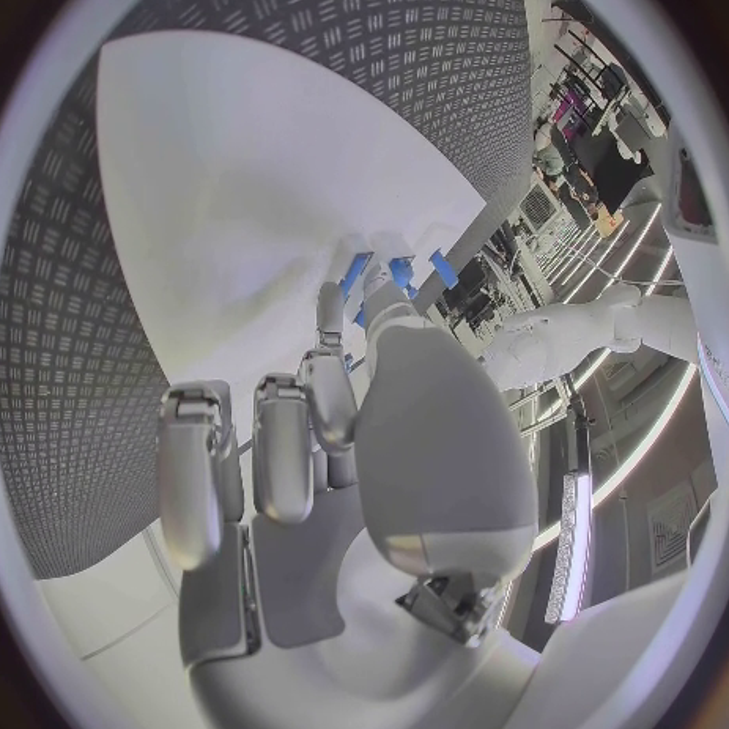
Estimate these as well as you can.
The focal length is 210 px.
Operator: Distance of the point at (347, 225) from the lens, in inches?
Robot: 4.8 inches, roughly.
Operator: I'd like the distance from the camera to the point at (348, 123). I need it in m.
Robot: It's about 0.066 metres away.
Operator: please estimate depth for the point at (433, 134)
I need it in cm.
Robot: The point at (433, 134) sits about 9.9 centimetres away.
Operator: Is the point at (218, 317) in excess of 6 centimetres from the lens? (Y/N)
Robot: Y
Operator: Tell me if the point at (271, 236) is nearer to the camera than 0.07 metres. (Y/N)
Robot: N
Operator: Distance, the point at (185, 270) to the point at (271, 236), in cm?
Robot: It's about 4.2 centimetres.
